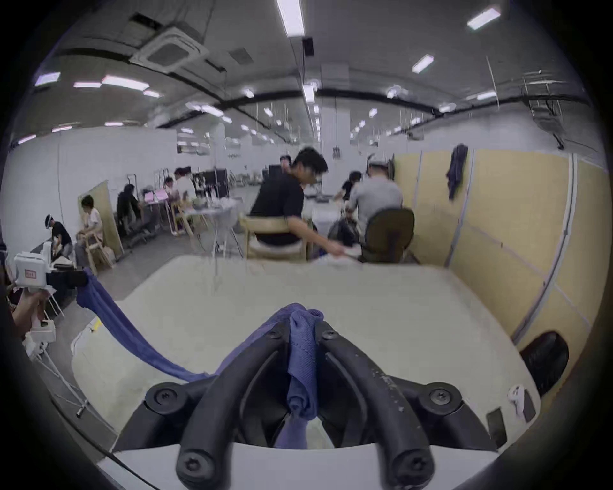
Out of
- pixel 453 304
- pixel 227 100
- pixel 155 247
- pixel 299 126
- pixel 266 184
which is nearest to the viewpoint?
pixel 453 304

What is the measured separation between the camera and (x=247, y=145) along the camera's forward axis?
691.3 cm

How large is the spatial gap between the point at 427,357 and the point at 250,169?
834.4cm

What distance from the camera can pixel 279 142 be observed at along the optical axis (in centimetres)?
690.7

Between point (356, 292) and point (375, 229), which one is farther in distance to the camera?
point (375, 229)

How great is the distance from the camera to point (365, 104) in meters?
5.434

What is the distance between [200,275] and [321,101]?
268.94 inches

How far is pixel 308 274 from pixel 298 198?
0.528 metres

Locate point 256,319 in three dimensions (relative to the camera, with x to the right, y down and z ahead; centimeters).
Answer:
(-20.6, 30.4, 68.8)

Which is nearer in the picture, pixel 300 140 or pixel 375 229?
pixel 375 229

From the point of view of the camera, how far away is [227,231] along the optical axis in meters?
1.988

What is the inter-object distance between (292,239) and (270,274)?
1.681 feet

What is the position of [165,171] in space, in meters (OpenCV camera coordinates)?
(-4.005, -2.097, 3.841)

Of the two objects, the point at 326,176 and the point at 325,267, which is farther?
the point at 326,176

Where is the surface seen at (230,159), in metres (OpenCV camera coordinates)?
(-3.448, -3.871, 7.077)

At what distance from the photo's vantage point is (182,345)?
1.700ft

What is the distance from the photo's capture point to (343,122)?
5.358 metres

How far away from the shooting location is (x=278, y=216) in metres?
1.243

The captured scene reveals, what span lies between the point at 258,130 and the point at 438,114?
7.342m

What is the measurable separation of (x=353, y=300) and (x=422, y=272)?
54.0 centimetres

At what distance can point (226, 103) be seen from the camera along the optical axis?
15.079ft

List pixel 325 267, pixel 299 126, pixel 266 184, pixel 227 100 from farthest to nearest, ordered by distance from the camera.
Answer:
pixel 299 126 > pixel 227 100 > pixel 266 184 > pixel 325 267

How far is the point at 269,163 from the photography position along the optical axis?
23.908 feet
